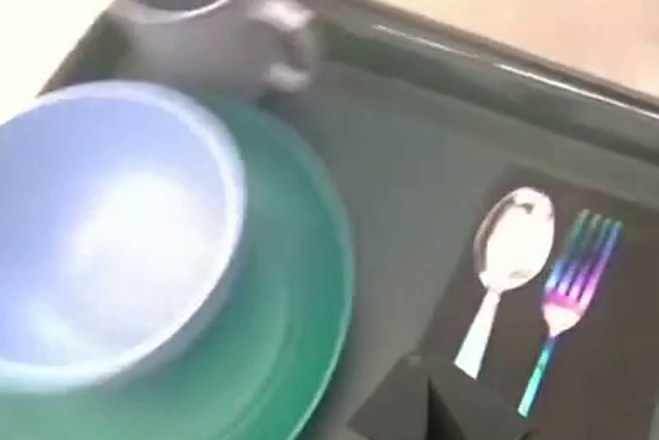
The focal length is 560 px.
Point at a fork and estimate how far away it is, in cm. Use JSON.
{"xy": [574, 276], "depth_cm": 31.6}
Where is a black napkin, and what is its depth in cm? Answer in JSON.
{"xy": [620, 352], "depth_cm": 29.9}
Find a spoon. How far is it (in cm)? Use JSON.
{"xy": [505, 252], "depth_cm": 32.3}
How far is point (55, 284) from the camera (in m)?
0.293
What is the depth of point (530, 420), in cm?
28.9
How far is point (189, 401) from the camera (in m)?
0.291
